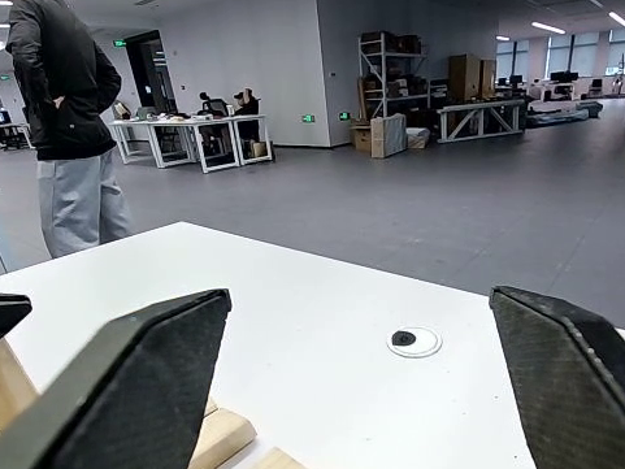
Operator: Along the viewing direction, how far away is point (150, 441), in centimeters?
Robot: Point (150, 441) sits 6.6 centimeters from the camera.
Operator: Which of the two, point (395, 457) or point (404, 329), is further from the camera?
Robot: Measured from the camera, the farther of point (395, 457) and point (404, 329) is point (404, 329).
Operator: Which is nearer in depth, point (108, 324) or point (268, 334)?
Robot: Of point (108, 324) and point (268, 334), the camera is closer to point (108, 324).
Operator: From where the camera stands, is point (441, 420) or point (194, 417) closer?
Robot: Looking at point (441, 420) and point (194, 417), the camera sits closer to point (194, 417).
